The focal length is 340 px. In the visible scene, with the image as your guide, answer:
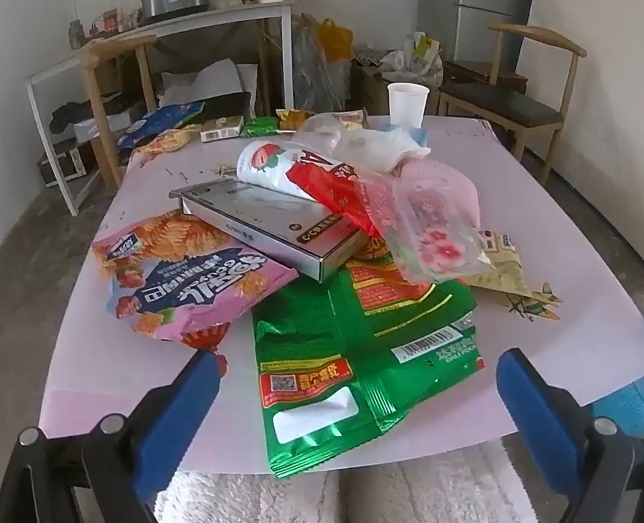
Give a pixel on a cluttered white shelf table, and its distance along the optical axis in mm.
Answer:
[175,24], 879 mm

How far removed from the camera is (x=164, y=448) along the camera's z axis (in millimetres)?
70

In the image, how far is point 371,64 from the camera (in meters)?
1.796

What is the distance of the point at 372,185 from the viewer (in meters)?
0.310

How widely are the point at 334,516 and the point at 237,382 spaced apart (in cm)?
13.9

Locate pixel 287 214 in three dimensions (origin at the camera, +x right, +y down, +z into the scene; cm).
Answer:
(-3.2, -4.3, 31.4)

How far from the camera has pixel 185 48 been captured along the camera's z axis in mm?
1696

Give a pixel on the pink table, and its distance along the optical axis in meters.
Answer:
[550,241], 0.334 meters

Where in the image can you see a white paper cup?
[407,105]

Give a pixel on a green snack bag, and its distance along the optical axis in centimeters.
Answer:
(371,352), 21.6 centimeters

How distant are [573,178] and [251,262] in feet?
5.353

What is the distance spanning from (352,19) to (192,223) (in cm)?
224.8

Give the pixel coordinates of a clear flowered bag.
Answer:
(426,229)

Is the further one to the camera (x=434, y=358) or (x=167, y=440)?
(x=434, y=358)

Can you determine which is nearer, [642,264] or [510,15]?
[642,264]

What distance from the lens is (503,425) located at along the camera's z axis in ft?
0.638

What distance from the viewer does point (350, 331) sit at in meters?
0.255

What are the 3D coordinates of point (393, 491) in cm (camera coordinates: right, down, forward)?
(5.3, 18.5, 22.6)

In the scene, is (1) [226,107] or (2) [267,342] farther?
(1) [226,107]

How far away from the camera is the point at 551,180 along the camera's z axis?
134.8 cm

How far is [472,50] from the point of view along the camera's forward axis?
1572 mm

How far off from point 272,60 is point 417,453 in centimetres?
192.8

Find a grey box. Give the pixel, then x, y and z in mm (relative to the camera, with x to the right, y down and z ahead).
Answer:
(271, 219), at (-46, -37, 304)
